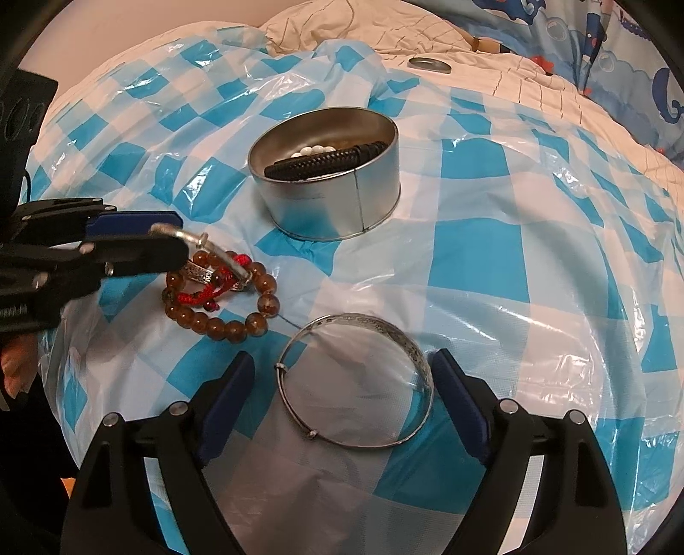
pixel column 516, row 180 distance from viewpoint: 14 centimeters.
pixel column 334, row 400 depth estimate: 10 centimeters.
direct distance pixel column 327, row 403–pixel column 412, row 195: 15 centimeters.
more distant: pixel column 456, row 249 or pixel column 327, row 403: Pixel column 456, row 249.
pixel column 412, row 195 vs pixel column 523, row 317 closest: Pixel column 523, row 317.
